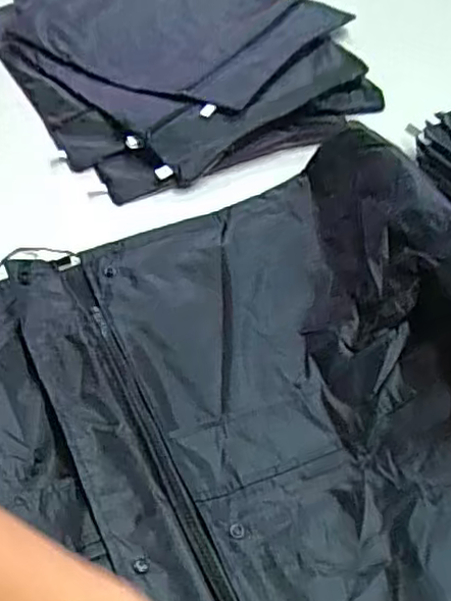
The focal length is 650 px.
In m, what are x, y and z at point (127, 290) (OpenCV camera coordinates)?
(-0.087, -0.007, 0.563)

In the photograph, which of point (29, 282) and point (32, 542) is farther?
point (29, 282)

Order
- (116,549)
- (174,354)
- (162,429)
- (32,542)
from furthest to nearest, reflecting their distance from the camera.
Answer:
(174,354), (162,429), (116,549), (32,542)

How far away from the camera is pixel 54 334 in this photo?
503 mm

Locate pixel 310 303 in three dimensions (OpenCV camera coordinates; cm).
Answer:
(7.0, 0.5, 56.4)

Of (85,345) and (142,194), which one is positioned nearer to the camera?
(85,345)

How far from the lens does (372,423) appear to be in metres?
0.483

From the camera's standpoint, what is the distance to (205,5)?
2.776 ft

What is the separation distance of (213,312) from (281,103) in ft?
0.899

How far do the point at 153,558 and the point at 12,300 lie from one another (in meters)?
0.243

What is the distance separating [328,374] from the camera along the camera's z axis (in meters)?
0.522

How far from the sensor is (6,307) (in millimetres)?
521

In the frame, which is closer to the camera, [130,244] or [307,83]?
[130,244]

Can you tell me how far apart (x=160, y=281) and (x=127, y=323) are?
0.055 metres

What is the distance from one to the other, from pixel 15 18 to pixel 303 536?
0.651m

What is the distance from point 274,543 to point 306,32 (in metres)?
0.611

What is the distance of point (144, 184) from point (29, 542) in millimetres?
410

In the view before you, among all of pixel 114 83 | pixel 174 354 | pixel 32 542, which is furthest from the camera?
pixel 114 83

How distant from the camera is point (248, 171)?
68.0 centimetres

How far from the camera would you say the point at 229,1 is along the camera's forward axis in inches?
33.92

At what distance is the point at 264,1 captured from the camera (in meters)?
0.874

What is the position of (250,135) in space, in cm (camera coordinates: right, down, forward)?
(2.1, -15.8, 67.7)

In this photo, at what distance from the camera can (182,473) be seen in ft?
1.485
